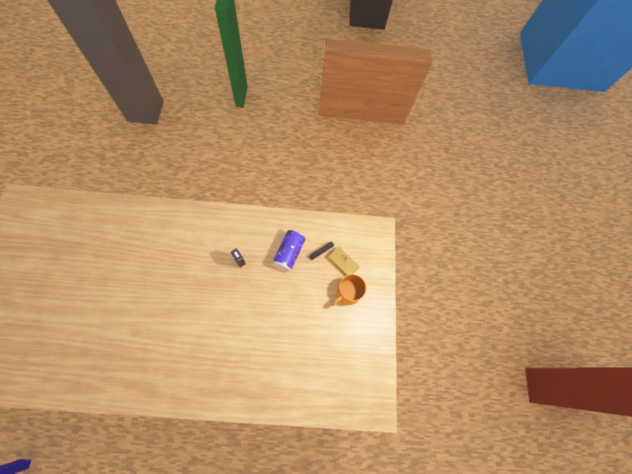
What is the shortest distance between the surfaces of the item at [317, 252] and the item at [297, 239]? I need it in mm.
32 millimeters
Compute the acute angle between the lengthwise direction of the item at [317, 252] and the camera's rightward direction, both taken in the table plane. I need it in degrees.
35 degrees
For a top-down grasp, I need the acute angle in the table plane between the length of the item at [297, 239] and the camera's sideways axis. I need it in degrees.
67 degrees
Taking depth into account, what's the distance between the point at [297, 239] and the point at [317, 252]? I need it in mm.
81 millimeters
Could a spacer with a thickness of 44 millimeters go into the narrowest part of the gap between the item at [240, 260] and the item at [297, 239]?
yep
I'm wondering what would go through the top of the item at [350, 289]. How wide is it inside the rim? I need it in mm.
77 millimeters
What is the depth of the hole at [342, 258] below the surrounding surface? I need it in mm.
10 millimeters
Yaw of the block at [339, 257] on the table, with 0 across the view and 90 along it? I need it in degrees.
45 degrees
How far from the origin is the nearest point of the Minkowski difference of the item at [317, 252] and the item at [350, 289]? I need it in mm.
113 millimeters
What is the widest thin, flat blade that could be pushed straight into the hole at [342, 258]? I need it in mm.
24 millimeters
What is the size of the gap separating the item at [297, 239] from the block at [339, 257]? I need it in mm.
88 millimeters
